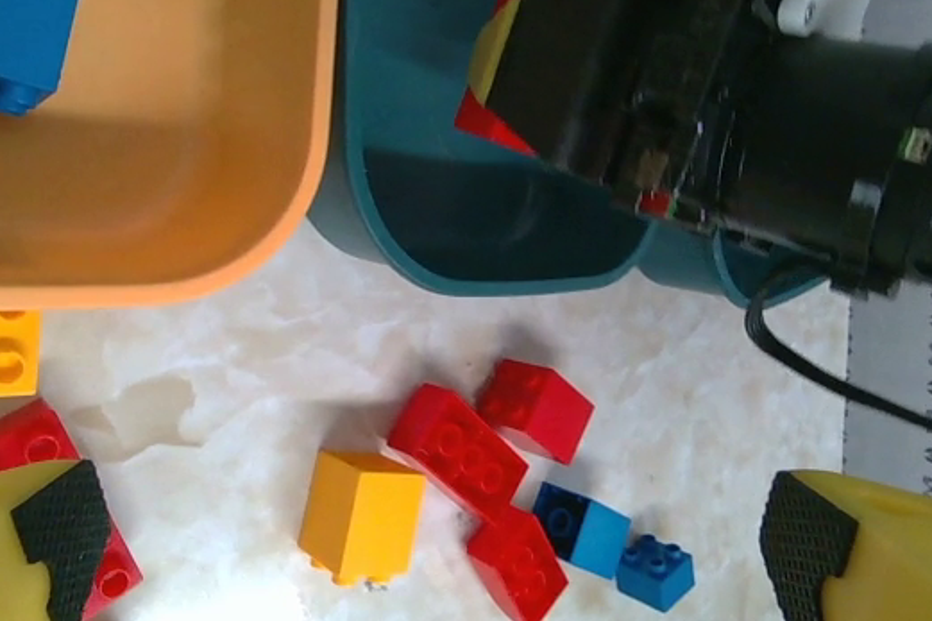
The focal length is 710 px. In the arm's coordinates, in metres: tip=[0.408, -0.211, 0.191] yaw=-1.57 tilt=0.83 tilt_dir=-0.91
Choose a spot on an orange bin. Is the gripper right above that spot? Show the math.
Orange bin: at (172, 203)
Going straight down, the gripper lands at: (80, 355)
Offset right in the image ≈ 0.026 m
Offset up in the image ≈ 0.050 m
Image right, in the arm's axes = (cos(yaw), sin(yaw)) = (cos(-1.57), sin(-1.57)) = (0.001, -1.000)
Image up, in the arm's axes = (-sin(yaw), cos(yaw)) = (1.000, 0.001)
Move = offset right * image right + offset up * image up = 0.026 * (0.001, -1.000) + 0.050 * (1.000, 0.001) = (0.050, -0.026) m
Target = tip + move = (0.408, -0.211) + (0.050, -0.026) = (0.458, -0.237) m
Distance to move = sqrt(0.050^2 + (-0.026)^2) = 0.056 m
Lined up (within 0.02 m)? 0.056 >= 0.02, so no
